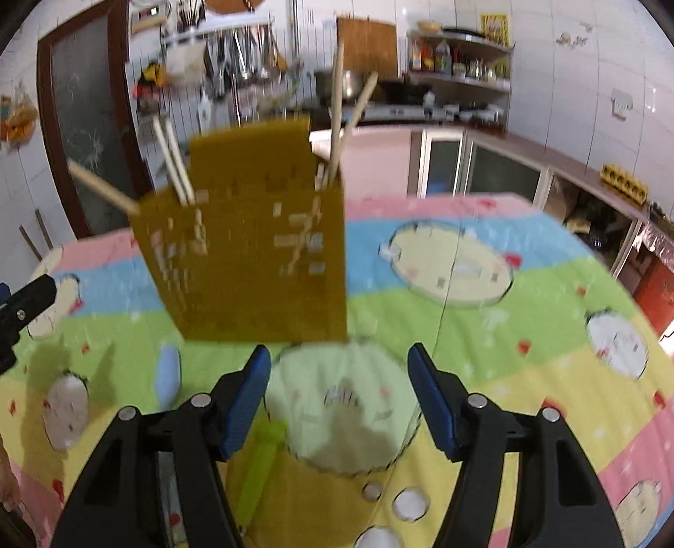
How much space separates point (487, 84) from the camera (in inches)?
48.60

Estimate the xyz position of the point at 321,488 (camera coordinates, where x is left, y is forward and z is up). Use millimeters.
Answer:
(10, 128, -131)

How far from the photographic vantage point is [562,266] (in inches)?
10.10

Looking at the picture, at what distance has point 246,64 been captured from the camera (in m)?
1.02

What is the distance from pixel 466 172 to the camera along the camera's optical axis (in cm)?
136.8

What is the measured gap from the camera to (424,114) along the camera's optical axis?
118.1 cm

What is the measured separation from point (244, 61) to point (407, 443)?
1.56 meters

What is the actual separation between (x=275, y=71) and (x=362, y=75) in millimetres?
473

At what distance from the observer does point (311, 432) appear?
158 mm

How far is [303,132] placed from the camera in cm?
19.2

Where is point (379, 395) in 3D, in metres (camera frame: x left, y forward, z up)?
(-0.030, 0.178, -0.086)

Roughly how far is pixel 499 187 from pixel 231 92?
1502mm

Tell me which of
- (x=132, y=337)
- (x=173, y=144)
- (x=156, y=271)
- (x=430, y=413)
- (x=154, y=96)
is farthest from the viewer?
(x=154, y=96)

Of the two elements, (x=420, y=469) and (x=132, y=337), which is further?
(x=132, y=337)

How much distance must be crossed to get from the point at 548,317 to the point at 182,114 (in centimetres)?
162.4

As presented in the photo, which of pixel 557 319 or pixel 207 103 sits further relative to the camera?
pixel 207 103

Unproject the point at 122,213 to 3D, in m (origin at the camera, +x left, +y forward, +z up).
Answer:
(1.288, 1.220, 0.367)

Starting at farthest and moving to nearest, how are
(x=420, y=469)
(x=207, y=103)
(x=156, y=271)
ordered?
(x=207, y=103) > (x=156, y=271) > (x=420, y=469)

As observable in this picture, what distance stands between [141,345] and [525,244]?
0.47 m

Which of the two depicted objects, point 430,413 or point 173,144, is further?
point 173,144

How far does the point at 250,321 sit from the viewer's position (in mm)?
201

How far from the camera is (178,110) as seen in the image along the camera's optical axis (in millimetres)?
1057

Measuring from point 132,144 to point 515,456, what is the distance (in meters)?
1.75
